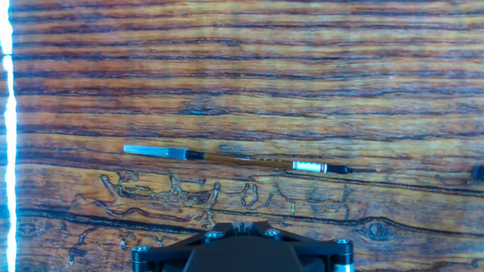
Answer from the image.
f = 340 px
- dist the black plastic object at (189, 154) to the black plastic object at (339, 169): 6.4 in.
